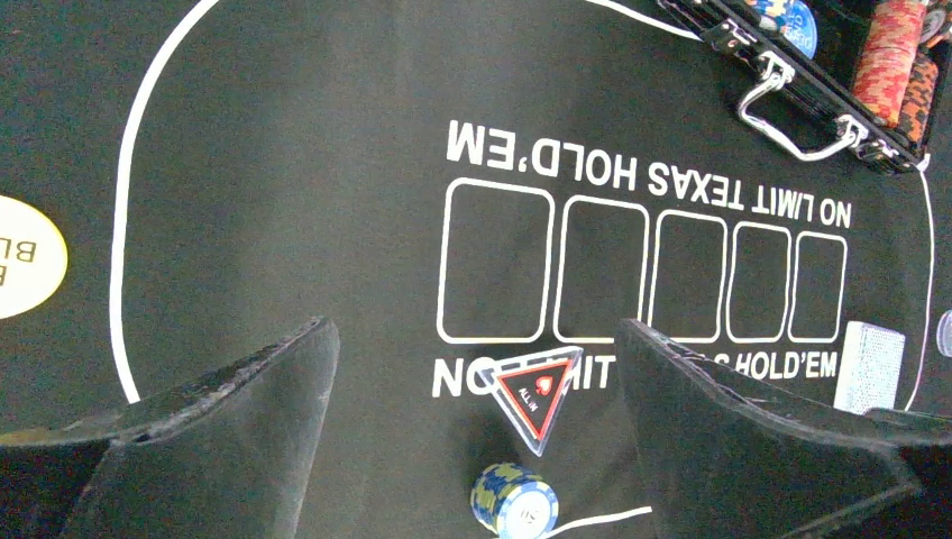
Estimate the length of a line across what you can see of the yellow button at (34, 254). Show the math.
True size ~ 4.2 cm
Edges: (34, 207), (34, 308)
Apparent size = 308 - 207 = 101 px
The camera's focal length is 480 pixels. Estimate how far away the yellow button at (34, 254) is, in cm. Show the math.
Distance from the camera = focal length * true size / apparent size = 480 * 4.2 / 101 = 20.0 cm
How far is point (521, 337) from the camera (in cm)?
29.7
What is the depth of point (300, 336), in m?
0.123
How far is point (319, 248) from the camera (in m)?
0.245
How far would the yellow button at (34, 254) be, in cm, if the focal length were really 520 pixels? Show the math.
Distance from the camera = focal length * true size / apparent size = 520 * 4.2 / 101 = 21.6 cm
